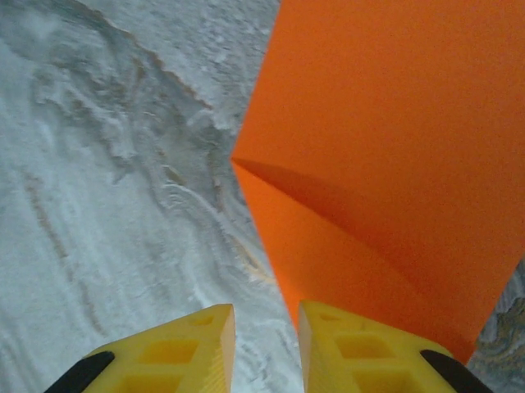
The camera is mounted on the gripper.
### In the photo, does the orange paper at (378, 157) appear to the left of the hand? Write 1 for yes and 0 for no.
0

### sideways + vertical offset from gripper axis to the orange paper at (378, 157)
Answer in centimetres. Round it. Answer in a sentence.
Aligning the claw with the orange paper at (378, 157) in the end effector's frame takes 4 centimeters right and 4 centimeters up.

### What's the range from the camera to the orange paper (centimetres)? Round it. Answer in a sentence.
The camera is separated from the orange paper by 10 centimeters.

